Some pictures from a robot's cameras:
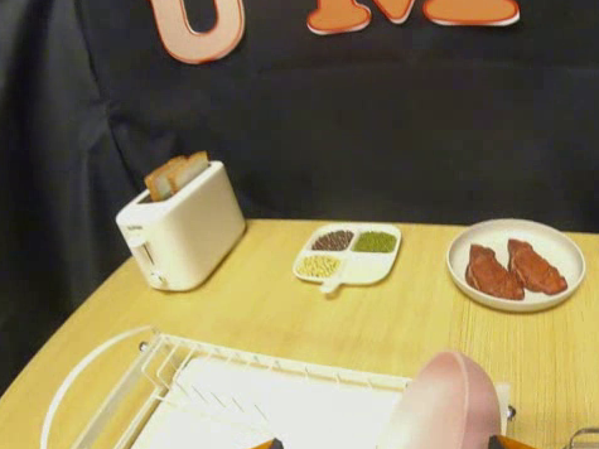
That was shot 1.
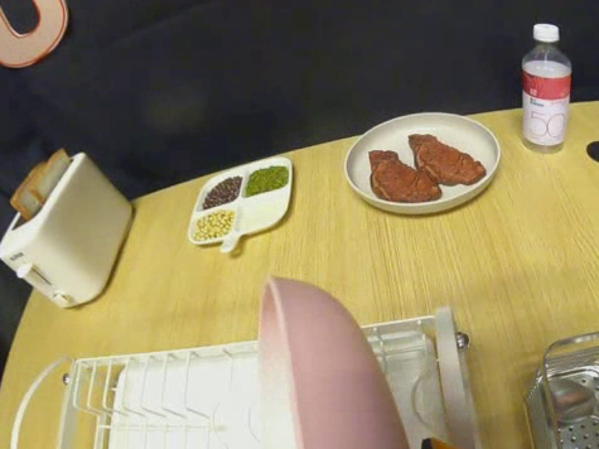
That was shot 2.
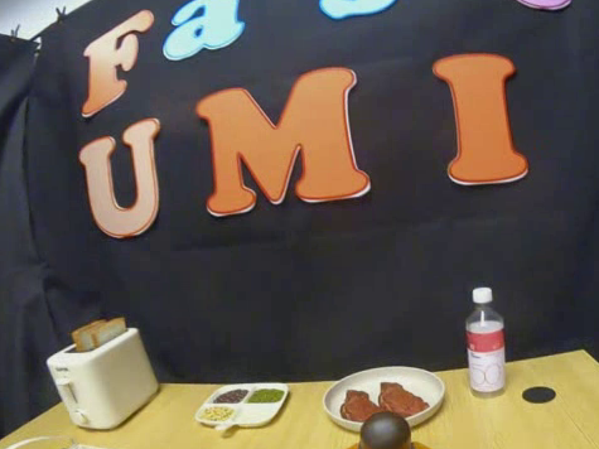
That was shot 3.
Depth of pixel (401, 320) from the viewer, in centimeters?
74.9 cm
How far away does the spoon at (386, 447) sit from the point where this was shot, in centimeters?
9.9 cm
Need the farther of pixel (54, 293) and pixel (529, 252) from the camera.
pixel (54, 293)
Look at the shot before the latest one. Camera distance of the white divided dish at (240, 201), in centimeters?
56.0 cm
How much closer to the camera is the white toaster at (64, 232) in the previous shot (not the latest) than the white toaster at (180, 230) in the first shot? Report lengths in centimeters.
10.1 cm
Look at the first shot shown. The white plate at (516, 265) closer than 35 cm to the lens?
no
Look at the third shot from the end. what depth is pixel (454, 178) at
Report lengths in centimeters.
67.9 cm
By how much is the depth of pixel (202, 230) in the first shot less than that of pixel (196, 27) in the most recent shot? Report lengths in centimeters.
25.6 cm
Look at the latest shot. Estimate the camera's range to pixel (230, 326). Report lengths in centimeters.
86.7 cm
